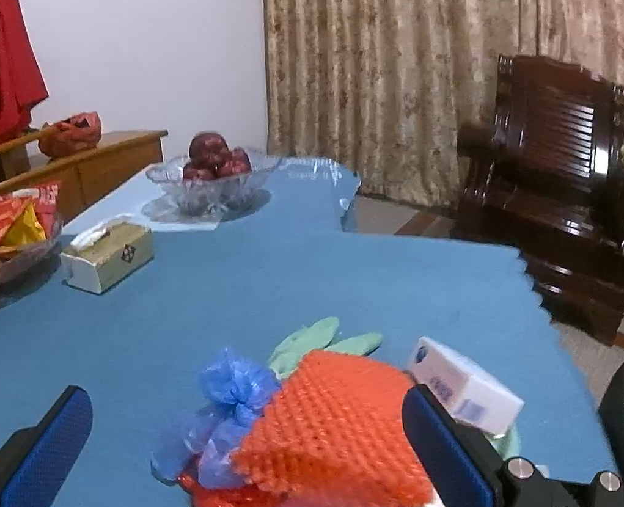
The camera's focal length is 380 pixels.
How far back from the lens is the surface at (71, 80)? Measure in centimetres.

128.3 centimetres.

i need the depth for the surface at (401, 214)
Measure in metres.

2.116 metres.

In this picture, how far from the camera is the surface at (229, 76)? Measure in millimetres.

2159 millimetres.

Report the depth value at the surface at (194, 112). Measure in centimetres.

198.9 centimetres.

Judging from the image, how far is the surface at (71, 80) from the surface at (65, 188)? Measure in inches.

24.3 inches.

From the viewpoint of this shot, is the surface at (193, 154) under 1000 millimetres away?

Yes.

